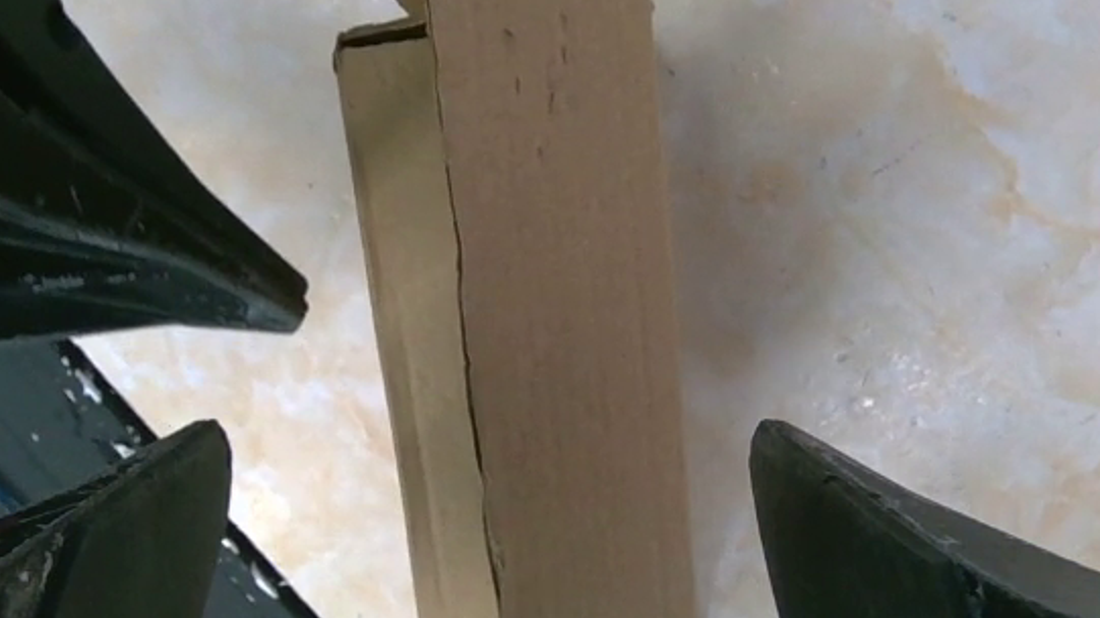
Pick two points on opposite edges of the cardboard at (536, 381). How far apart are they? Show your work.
Actual size ≈ 5.9 cm
Endpoints: (388, 395), (678, 369)
Size in pixels = √((678 − 388)² + (395 − 369)²) = 291 px
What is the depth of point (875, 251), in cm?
24.0
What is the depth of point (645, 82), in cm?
15.8
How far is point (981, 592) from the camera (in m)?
0.080
